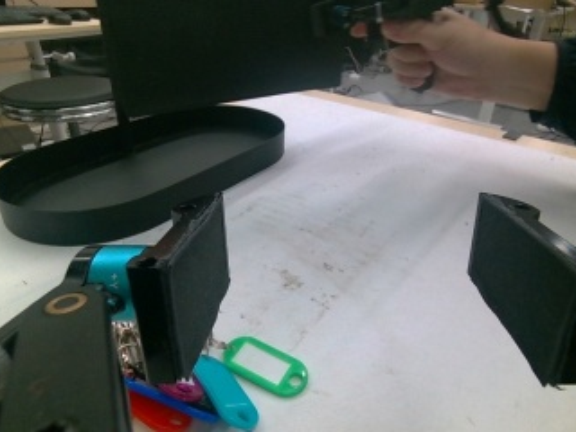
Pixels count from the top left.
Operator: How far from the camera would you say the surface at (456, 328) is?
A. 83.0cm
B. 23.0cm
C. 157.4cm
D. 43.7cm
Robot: B
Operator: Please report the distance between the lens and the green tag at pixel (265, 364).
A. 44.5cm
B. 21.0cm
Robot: B
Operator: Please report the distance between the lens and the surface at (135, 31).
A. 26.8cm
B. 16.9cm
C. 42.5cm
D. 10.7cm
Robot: A
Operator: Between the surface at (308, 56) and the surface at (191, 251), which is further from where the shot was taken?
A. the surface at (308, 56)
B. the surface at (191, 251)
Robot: A
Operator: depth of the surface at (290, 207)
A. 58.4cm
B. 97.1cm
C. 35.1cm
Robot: C
